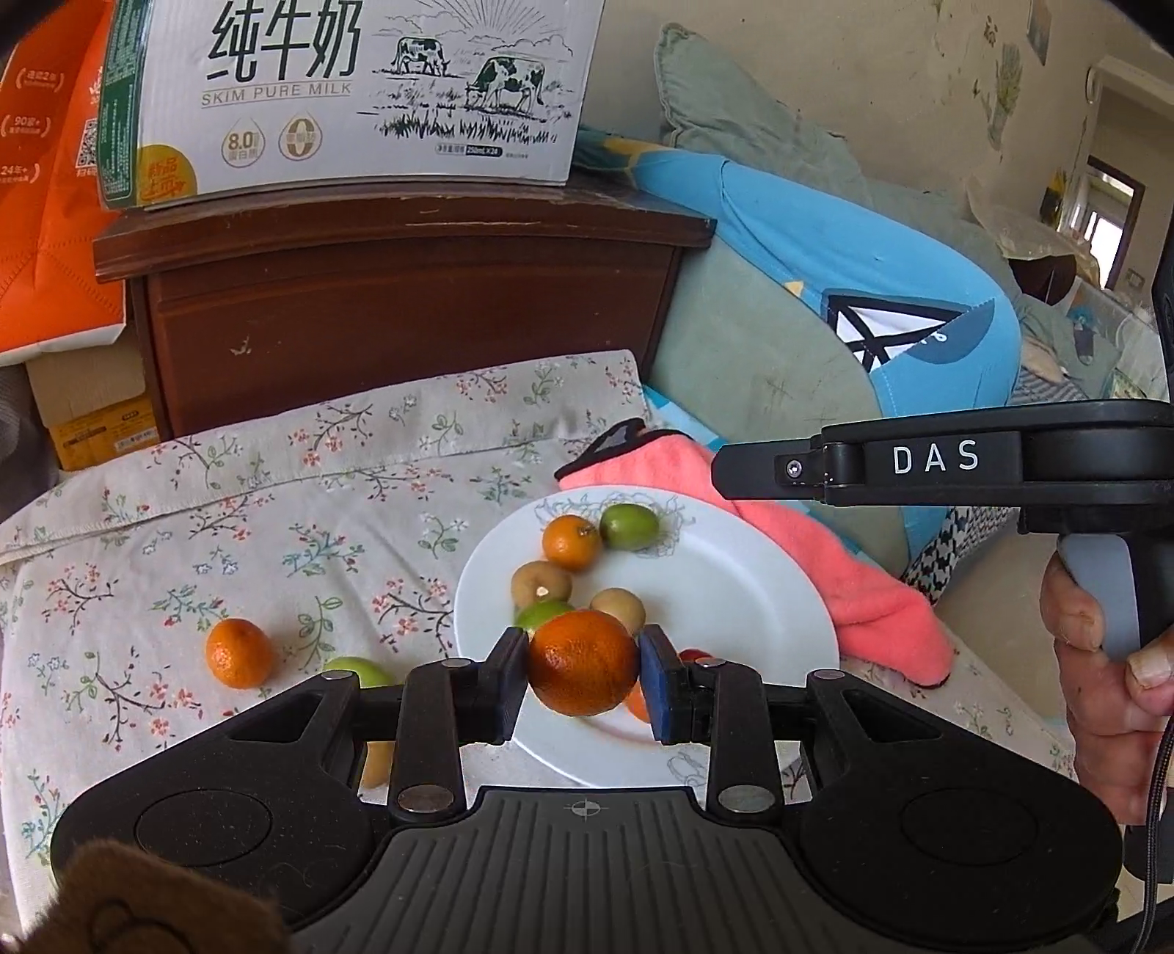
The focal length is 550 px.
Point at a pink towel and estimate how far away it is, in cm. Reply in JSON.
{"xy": [882, 621], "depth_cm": 29.7}
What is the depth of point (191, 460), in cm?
28.5
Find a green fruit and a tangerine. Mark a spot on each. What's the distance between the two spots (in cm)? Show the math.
Green fruit: pixel (625, 525), depth ≈ 30.9 cm
Tangerine: pixel (585, 660), depth ≈ 13.8 cm
Gap across the image ≈ 3.7 cm
Depth gap = 30.9 − 13.8 = 17.1 cm
Distance = √(gap across the image² + depth gap²) = √(3.7² + 17.1²) = 17.5 cm
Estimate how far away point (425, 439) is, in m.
0.38
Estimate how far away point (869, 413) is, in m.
0.37
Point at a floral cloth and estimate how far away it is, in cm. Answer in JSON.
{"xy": [332, 525], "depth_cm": 30.3}
